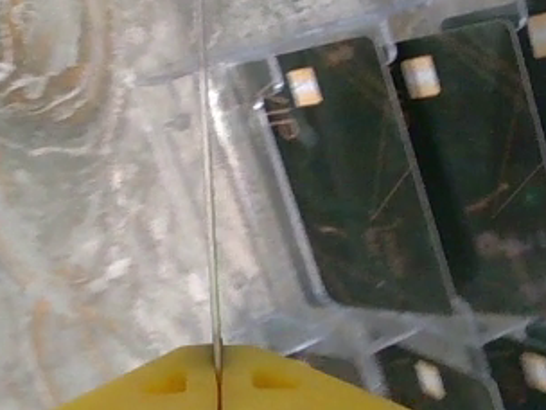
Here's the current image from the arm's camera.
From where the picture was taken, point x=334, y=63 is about 0.193 meters away.
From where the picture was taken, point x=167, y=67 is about 0.237 meters away.
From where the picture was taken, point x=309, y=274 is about 0.243 meters away.
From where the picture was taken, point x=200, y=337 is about 0.261 meters away.
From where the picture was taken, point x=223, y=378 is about 0.083 meters away.
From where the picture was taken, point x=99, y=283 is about 0.243 meters away.
